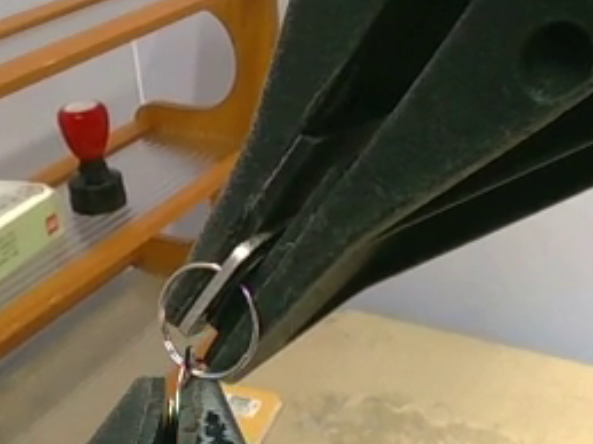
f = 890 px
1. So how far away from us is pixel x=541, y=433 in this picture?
62.5 cm
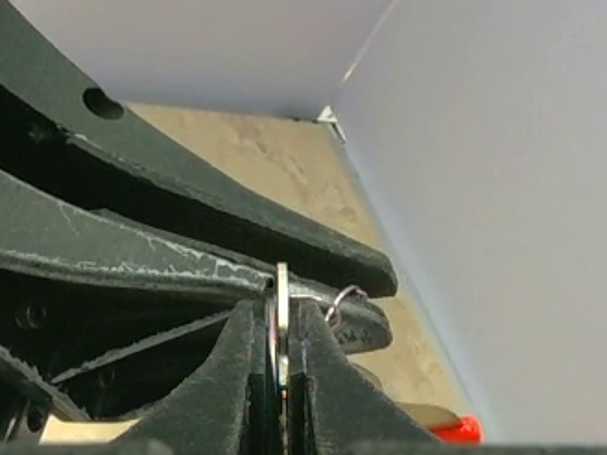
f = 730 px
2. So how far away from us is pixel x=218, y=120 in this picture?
85.6 cm
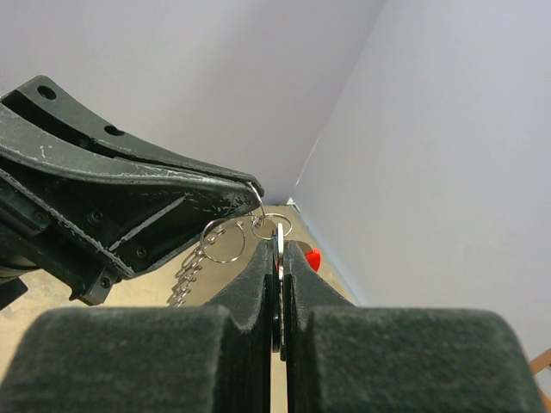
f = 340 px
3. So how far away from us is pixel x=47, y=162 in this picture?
13.9 cm
